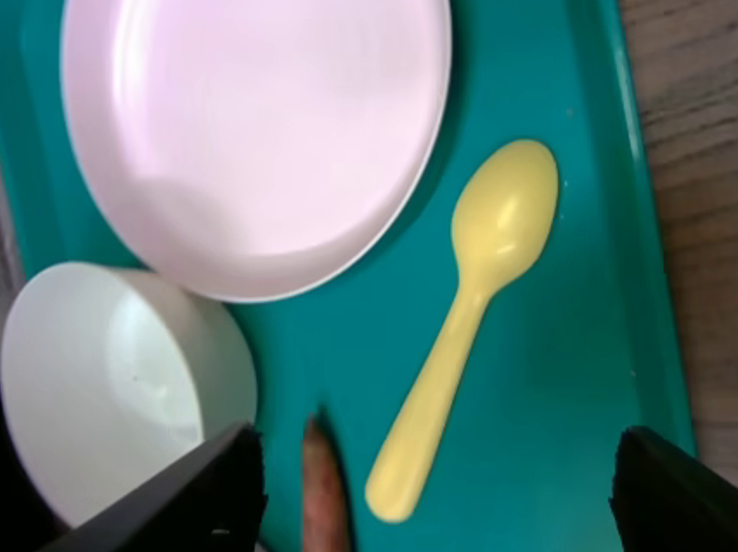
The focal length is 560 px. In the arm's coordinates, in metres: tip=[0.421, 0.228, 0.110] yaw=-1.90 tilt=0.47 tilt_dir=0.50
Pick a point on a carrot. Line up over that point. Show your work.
Carrot: at (316, 513)
Going straight down, the gripper lands at: (550, 315)
Gap right in the image ≈ -0.089 m
Gap up in the image ≈ -0.086 m
Image right, in the arm's axes = (cos(yaw), sin(yaw)) = (cos(-1.90), sin(-1.90)) = (-0.323, -0.946)
Image up, in the arm's axes = (-sin(yaw), cos(yaw)) = (0.946, -0.323)
Move = gap right × image right + gap up × image up = -0.089 × (-0.323, -0.946) + (-0.086) × (0.946, -0.323) = (-0.053, 0.112) m
Target = tip + move = (0.421, 0.228) + (-0.053, 0.112) = (0.368, 0.340) m
Length of the move = √((-0.053)² + 0.112²) = 0.124 m
Lined up already (within 0.02 m)? 0.124 ≥ 0.02, so no
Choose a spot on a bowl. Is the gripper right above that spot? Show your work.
Bowl: at (127, 381)
Going straight down, the gripper lands at: (550, 315)
Gap right in the image ≈ -0.195 m
Gap up in the image ≈ -0.048 m
Image right, in the arm's axes = (cos(yaw), sin(yaw)) = (cos(-1.90), sin(-1.90)) = (-0.323, -0.946)
Image up, in the arm's axes = (-sin(yaw), cos(yaw)) = (0.946, -0.323)
Move = gap right × image right + gap up × image up = -0.195 × (-0.323, -0.946) + (-0.048) × (0.946, -0.323) = (0.018, 0.200) m
Target = tip + move = (0.421, 0.228) + (0.018, 0.200) = (0.439, 0.428) m
Length of the move = √(0.018² + 0.200²) = 0.201 m
Lined up (within 0.02 m)? 0.201 ≥ 0.02, so no
